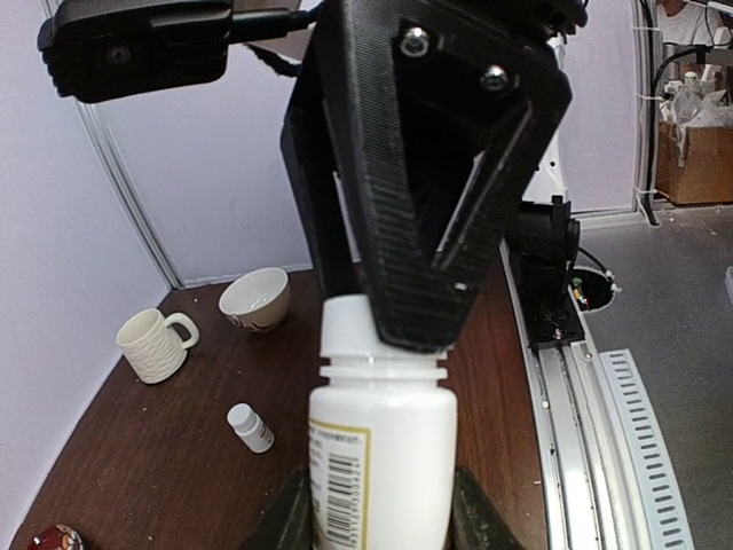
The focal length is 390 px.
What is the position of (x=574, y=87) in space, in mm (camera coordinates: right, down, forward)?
(313, -316, 501)

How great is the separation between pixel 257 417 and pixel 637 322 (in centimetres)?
47.1

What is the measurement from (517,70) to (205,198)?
2.495 feet

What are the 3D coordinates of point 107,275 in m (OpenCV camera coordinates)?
(-0.554, -0.024, 0.660)

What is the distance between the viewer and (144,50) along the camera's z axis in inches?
3.05

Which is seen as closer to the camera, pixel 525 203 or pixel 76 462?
pixel 525 203

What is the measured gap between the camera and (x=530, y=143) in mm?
81

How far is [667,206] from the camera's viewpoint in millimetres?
577

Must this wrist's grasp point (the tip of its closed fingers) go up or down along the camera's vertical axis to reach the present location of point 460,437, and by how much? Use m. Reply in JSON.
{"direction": "down", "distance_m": 0.099}

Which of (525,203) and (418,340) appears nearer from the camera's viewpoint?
(418,340)

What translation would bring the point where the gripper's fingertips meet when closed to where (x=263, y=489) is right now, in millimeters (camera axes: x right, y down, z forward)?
(-122, 163, 269)

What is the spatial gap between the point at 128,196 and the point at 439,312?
87.7 centimetres

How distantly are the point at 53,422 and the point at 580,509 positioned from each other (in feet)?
2.521

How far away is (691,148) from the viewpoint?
0.499 meters

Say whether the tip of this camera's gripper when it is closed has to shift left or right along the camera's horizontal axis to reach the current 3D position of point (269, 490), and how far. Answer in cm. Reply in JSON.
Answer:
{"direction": "left", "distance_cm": 11.4}

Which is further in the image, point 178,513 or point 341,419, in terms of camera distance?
point 178,513

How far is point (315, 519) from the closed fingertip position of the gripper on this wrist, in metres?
0.028

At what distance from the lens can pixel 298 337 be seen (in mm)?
556

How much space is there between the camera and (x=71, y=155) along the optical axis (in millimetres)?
578

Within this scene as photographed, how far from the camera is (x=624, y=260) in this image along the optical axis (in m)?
0.505

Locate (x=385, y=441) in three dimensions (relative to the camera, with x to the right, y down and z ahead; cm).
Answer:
(0.2, 2.9, 6.8)

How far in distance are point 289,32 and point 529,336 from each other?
42.5 cm

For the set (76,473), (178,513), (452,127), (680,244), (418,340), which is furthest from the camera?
(680,244)

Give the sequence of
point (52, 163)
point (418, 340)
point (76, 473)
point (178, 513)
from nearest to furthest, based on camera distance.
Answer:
point (418, 340), point (178, 513), point (76, 473), point (52, 163)

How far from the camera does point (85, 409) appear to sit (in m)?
0.527

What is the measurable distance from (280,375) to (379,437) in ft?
1.516

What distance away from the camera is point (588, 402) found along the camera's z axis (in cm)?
34.6
